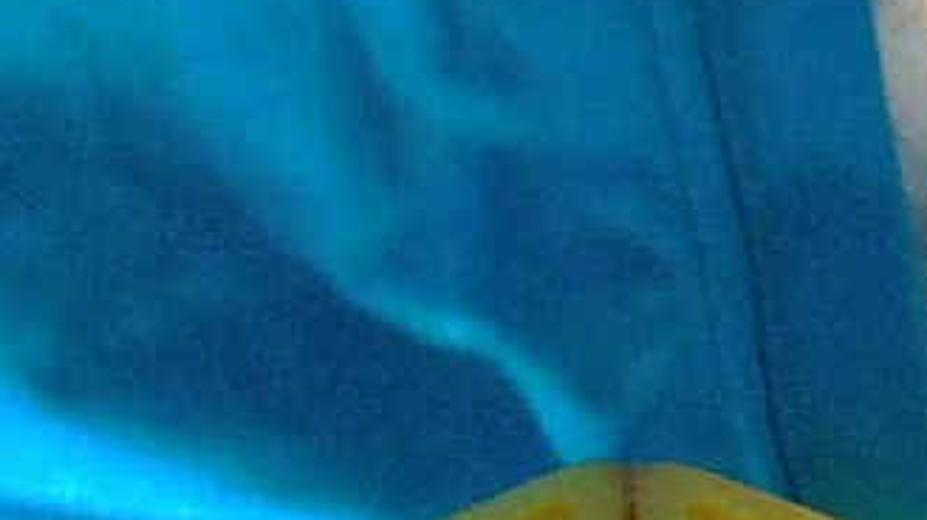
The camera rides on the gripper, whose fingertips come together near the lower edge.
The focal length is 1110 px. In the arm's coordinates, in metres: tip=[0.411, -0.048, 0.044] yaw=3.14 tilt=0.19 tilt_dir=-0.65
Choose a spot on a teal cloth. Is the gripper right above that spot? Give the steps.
Teal cloth: pixel (298, 94)
Spot straight below the gripper: (664, 352)
Offset right in the image ≈ -0.038 m
Offset up in the image ≈ 0.027 m
Image right, in the arm's axes = (cos(yaw), sin(yaw)) = (cos(3.14), sin(3.14)) = (-1.000, 0.002)
Image up, in the arm's axes = (-sin(yaw), cos(yaw)) = (-0.002, -1.000)
Move = offset right · image right + offset up · image up = -0.038 · (-1.000, 0.002) + 0.027 · (-0.002, -1.000) = (0.038, -0.027) m
Goal = tip + move = (0.411, -0.048) + (0.038, -0.027) = (0.449, -0.075) m
Length of the move = √(0.038² + (-0.027)²) = 0.047 m
Lined up (within 0.02 m)? 0.047 ≥ 0.02, so no
